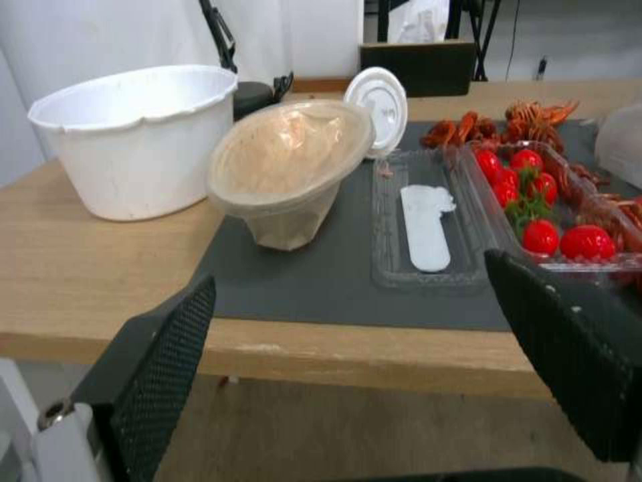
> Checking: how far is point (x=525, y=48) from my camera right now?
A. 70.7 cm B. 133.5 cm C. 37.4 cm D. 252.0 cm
D
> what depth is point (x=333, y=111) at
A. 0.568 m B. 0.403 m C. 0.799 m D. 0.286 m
B
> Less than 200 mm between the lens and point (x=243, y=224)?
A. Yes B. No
B
